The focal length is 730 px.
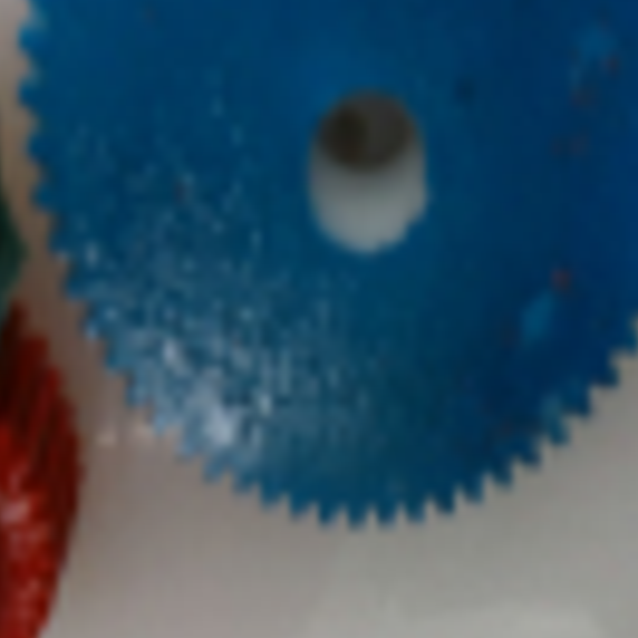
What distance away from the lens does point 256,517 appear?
0.337 metres

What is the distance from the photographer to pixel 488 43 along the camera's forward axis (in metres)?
0.230

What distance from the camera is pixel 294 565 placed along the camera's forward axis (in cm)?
34.4

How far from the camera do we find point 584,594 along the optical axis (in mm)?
337

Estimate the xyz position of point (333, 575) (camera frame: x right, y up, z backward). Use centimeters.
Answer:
(0.7, -12.4, -34.4)

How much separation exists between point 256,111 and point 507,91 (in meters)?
0.088

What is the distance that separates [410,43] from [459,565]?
0.235m

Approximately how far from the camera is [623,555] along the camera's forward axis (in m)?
0.330

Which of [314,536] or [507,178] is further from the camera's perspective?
[314,536]

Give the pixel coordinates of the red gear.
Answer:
[4,526]

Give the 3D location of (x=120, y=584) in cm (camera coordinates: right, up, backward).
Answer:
(-10.2, -13.7, -35.8)

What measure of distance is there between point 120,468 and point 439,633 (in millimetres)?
177

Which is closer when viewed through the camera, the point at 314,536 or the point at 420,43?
the point at 420,43

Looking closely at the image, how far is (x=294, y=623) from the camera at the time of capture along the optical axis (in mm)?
357

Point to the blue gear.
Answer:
(362, 188)

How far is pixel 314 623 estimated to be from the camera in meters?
0.356

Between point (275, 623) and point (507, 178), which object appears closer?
point (507, 178)

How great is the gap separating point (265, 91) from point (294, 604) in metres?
0.245

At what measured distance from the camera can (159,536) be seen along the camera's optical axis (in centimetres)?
34.6
